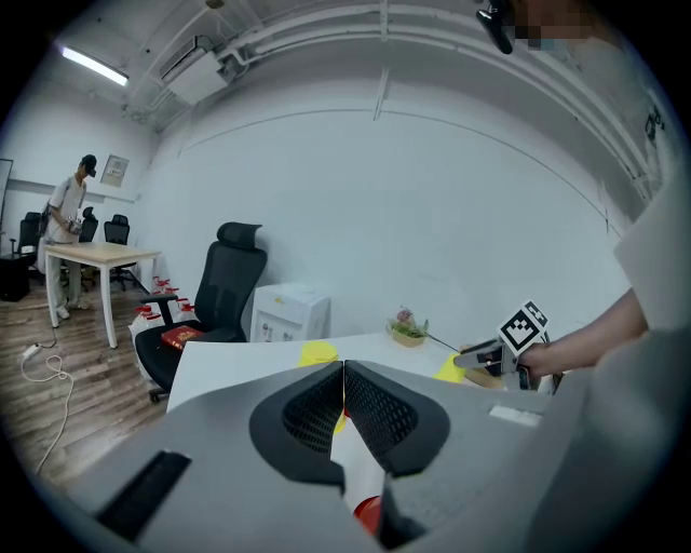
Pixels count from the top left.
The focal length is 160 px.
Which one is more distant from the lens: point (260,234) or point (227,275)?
point (260,234)

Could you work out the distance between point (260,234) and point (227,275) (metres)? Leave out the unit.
0.360

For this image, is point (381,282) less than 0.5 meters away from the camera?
no

